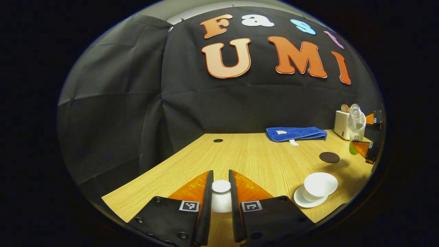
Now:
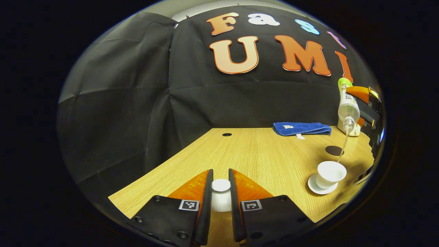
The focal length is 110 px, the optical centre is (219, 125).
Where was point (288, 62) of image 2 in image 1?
[281, 65]
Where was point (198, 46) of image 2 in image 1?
[191, 49]
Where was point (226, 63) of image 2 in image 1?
[217, 67]
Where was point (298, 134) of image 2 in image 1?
[291, 140]
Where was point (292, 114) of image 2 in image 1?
[285, 118]
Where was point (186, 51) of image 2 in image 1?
[178, 55]
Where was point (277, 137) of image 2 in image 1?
[269, 143]
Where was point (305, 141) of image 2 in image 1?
[298, 148]
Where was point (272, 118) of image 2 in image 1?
[265, 123]
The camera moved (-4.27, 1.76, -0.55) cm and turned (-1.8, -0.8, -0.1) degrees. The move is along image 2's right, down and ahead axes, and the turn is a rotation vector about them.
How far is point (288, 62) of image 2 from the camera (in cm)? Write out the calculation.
Match in image 1: (281, 65)
Lens distortion: too large to triangulate
Depth by eye ~ 46.6 cm
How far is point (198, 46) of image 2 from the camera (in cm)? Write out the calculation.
Match in image 1: (191, 49)
Lens distortion: too large to triangulate
Depth by eye ~ 58.3 cm
